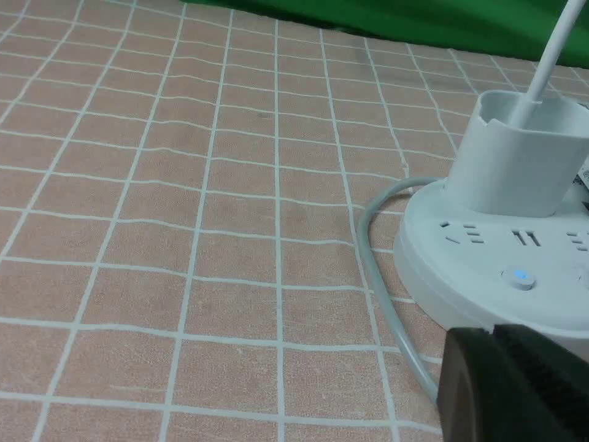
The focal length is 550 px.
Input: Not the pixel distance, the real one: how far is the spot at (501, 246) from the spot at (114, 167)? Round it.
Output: 0.25 meters.
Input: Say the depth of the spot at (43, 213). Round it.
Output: 0.33 meters.
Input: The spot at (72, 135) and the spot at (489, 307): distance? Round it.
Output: 0.30 meters.
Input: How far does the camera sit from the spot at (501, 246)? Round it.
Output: 0.31 meters.
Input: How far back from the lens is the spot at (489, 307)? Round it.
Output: 0.28 meters.
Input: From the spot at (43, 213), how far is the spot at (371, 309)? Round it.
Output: 0.20 meters.
